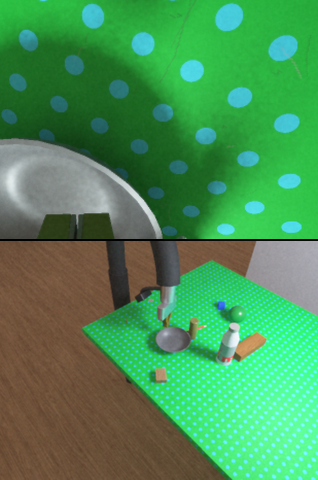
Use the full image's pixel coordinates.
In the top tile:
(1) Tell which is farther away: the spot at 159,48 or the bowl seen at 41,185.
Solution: the bowl seen at 41,185
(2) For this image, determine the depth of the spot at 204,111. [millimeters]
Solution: 134mm
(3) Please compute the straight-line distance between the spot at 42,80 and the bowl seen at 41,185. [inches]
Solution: 2.7in
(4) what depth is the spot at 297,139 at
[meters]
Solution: 0.137m
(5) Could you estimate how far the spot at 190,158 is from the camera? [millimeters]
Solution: 147mm
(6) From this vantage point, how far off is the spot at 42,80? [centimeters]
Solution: 13.3cm
